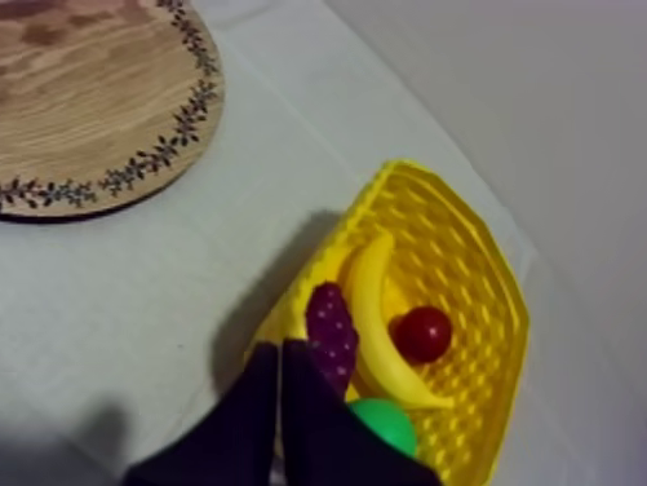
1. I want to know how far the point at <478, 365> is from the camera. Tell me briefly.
Its depth is about 37.6 cm.
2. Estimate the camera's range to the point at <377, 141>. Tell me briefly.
51.5 cm.
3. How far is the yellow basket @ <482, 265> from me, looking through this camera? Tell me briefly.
Somewhere near 39.1 cm.
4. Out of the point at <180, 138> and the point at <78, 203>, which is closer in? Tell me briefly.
The point at <78, 203> is closer to the camera.
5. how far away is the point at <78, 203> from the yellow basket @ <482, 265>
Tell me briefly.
Close to 30.2 cm.
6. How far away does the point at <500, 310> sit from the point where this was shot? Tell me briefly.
Estimated at 38.7 cm.
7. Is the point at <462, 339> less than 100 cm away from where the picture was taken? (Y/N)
Y
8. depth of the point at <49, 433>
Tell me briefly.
Around 22.8 cm.
